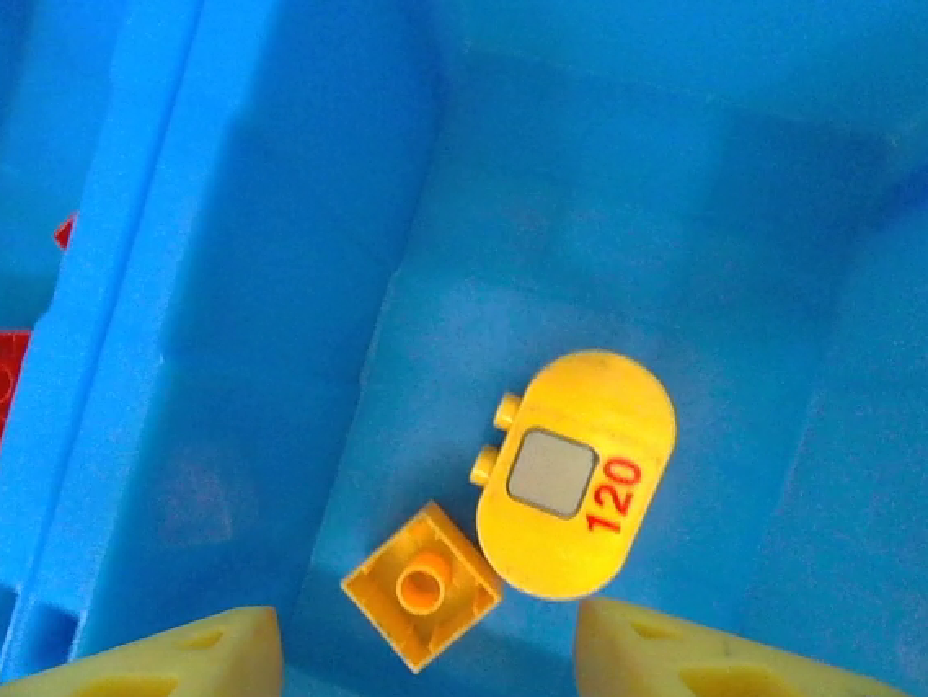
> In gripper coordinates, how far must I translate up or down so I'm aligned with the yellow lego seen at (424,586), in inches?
down: 2.0 inches
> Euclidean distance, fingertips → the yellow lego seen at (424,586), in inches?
~3.2 inches
